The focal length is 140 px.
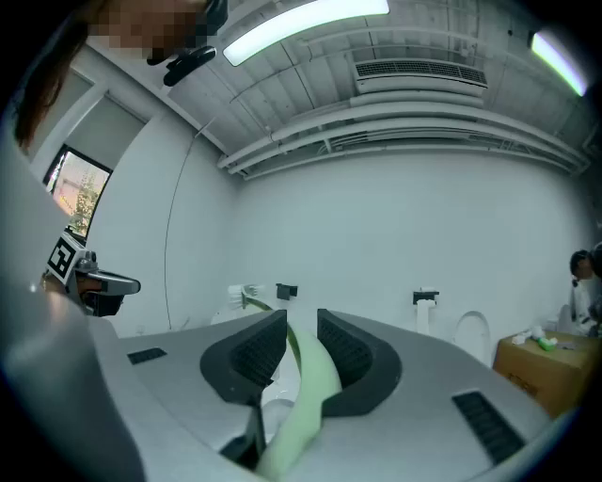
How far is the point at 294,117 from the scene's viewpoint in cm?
127.8

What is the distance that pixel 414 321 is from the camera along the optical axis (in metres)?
0.799

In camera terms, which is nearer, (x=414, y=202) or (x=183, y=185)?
(x=414, y=202)

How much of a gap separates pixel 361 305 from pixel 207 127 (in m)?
2.614

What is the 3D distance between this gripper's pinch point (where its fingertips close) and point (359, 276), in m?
1.089

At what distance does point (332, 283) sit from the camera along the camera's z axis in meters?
1.138

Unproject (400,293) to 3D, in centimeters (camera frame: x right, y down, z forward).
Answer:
(73.1, 38.8, 90.5)

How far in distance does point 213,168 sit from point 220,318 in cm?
186.7

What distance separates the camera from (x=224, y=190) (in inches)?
71.65

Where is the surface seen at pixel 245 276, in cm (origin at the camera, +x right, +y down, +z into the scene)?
(-64.1, 40.0, 153.3)

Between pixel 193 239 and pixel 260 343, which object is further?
pixel 193 239

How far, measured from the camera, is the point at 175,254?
1207 mm

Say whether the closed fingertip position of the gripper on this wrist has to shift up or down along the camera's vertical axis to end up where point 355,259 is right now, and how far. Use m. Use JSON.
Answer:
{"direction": "down", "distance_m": 0.096}

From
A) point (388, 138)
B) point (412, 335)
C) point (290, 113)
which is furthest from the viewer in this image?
point (290, 113)

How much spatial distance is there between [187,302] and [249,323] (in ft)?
5.980

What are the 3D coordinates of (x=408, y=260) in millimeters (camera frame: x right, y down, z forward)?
(817, 147, 940)

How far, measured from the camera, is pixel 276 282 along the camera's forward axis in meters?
1.352

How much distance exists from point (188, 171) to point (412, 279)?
249.0cm

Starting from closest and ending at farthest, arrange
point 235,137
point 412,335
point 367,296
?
point 412,335
point 367,296
point 235,137

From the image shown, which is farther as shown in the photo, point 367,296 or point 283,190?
point 283,190

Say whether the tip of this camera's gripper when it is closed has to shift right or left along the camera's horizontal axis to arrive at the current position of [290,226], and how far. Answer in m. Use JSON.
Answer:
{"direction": "left", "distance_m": 0.119}

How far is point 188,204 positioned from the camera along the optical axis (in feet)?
4.459

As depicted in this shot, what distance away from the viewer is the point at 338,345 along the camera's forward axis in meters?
0.077

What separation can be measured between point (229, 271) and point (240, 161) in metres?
1.497

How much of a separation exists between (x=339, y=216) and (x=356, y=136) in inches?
35.39

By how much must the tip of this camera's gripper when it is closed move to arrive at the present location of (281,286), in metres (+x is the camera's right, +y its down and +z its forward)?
(-0.173, 0.346, 1.103)

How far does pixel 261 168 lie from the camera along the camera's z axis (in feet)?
6.553
